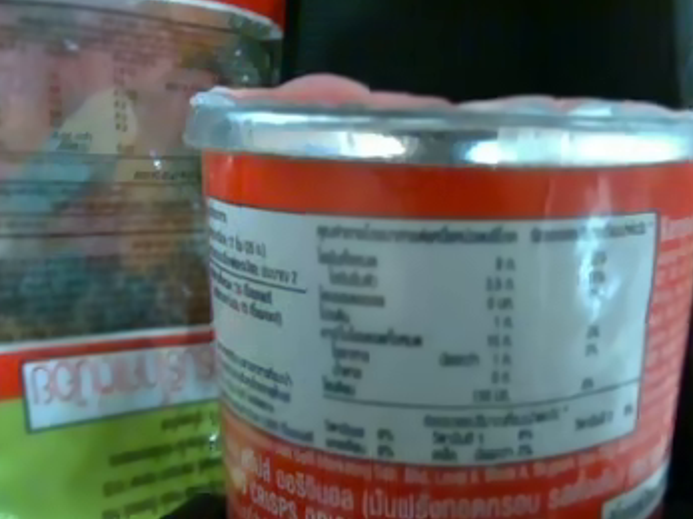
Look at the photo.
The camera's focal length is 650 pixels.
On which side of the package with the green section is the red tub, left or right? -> Right
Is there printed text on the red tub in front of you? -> Yes, there is printed text on the red tub.
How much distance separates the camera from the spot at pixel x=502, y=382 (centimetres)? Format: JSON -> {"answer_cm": 6.3}
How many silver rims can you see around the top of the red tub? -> There is one silver rim around its top.
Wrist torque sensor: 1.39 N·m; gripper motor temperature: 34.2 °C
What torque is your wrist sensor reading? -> 1.39 N·m
